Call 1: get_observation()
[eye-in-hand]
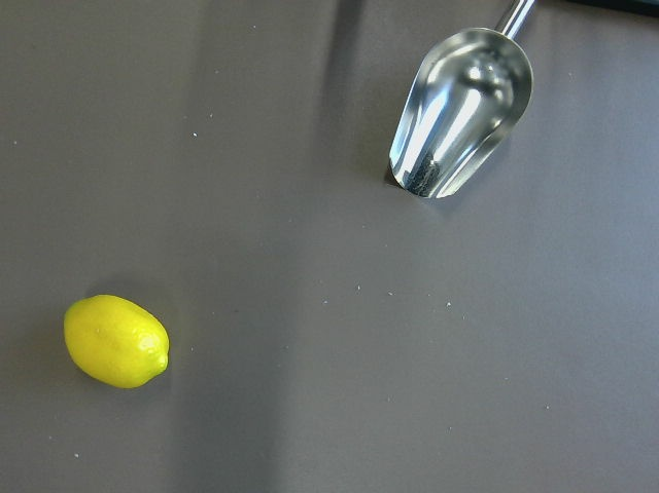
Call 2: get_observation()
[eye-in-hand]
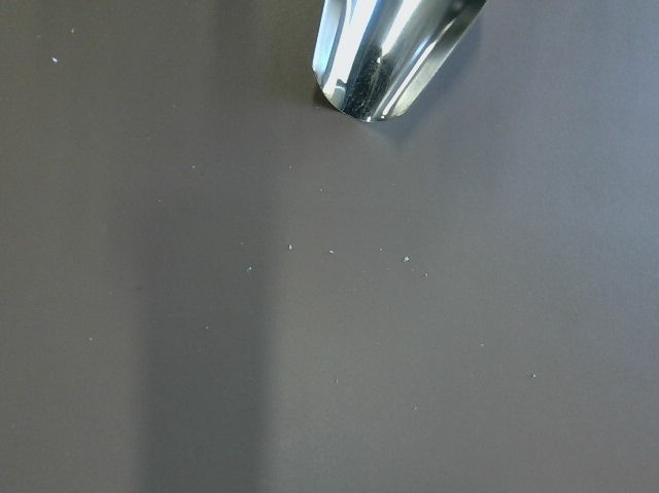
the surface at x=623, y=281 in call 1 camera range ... 16 inches
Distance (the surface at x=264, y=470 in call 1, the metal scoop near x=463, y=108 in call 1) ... 14 inches
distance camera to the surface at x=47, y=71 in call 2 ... 12 inches
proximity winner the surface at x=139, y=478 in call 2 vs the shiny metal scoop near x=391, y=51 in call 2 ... the shiny metal scoop near x=391, y=51 in call 2
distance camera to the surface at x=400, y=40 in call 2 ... 11 inches
